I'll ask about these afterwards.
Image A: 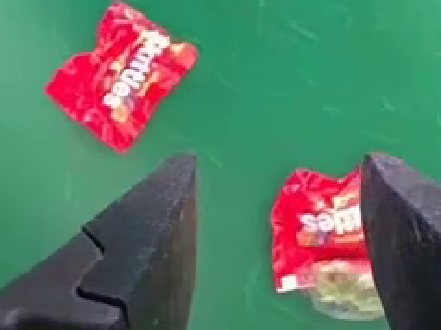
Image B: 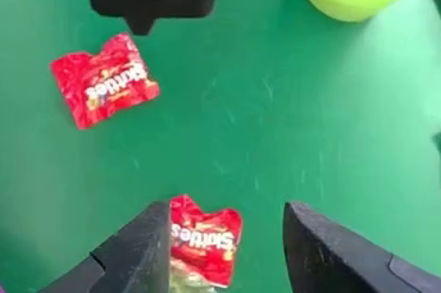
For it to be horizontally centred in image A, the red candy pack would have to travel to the right.
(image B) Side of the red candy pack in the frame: left.
